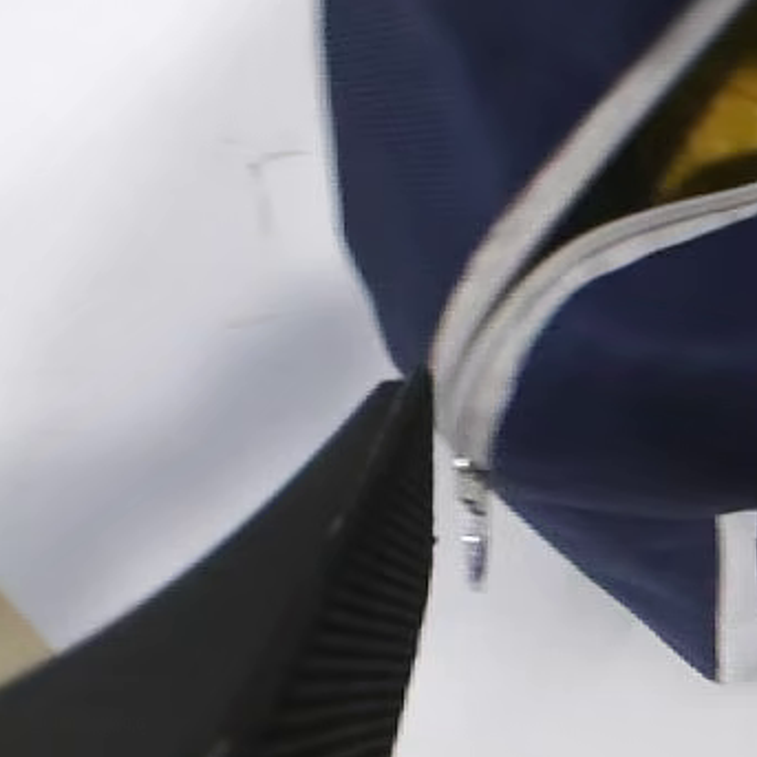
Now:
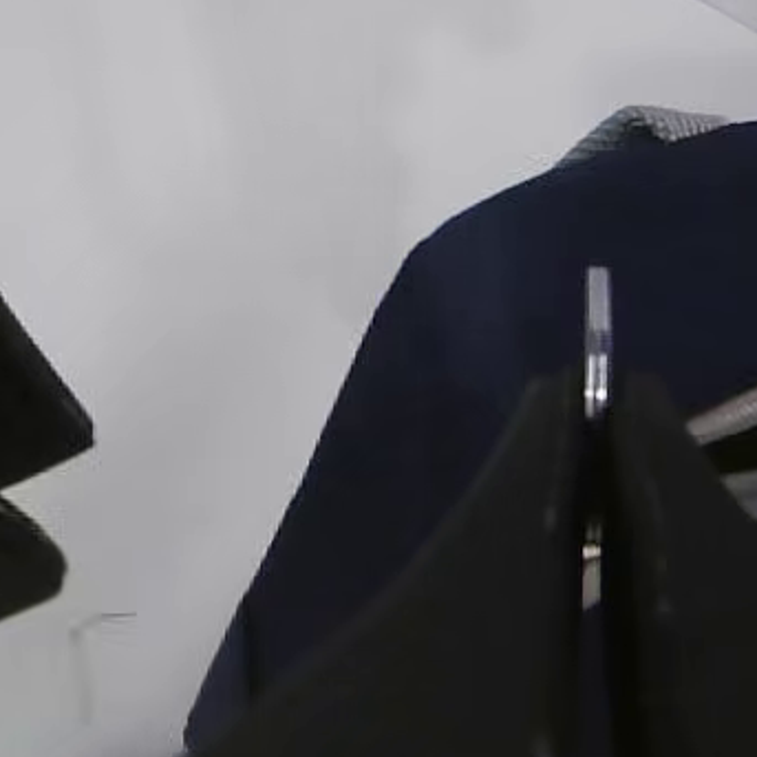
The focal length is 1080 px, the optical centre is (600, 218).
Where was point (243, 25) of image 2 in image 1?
out of view
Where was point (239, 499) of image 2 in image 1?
hidden
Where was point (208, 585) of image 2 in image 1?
hidden
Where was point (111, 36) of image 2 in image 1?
out of view
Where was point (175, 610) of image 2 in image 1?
hidden
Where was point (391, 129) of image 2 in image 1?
out of view
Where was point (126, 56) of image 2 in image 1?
out of view
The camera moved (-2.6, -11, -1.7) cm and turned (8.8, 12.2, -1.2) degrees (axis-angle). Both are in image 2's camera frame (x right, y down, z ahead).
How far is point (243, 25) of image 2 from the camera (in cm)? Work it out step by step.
Same point in image 1: out of view, so can't triangulate
Estimated depth ≈ 57.8 cm
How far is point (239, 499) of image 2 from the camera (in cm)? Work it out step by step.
Same point in image 1: hidden, so can't triangulate
Estimated depth ≈ 40.7 cm
